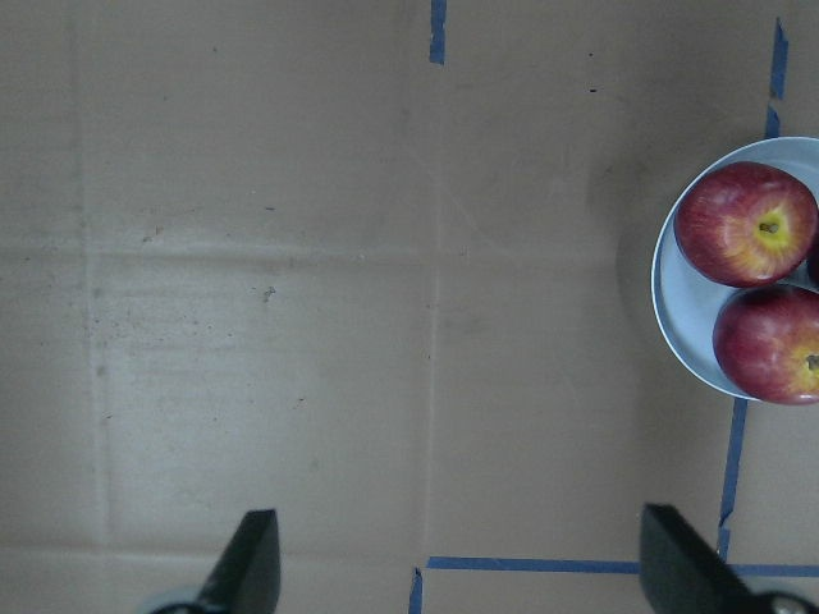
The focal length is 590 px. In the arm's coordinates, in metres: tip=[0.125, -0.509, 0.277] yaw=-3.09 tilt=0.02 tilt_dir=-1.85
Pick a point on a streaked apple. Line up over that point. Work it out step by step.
Streaked apple: pixel (746, 223)
Where the gripper would land: (429, 354)
Error right in the picture: about 0.189 m
Error up in the picture: about 0.088 m
Picture right, in the arm's axes = (cos(yaw), sin(yaw)) = (cos(-3.09), sin(-3.09)) = (-0.999, -0.052)
Picture up, in the arm's axes = (-sin(yaw), cos(yaw)) = (0.052, -0.999)
Move = error right * picture right + error up * picture up = 0.189 * (-0.999, -0.052) + 0.088 * (0.052, -0.999) = (-0.184, -0.098) m
Goal = tip + move = (0.125, -0.509) + (-0.184, -0.098) = (-0.059, -0.607) m
Length of the move = sqrt((-0.184)^2 + (-0.098)^2) = 0.208 m
Lined up already (within 0.02 m)? 0.208 >= 0.02, so no
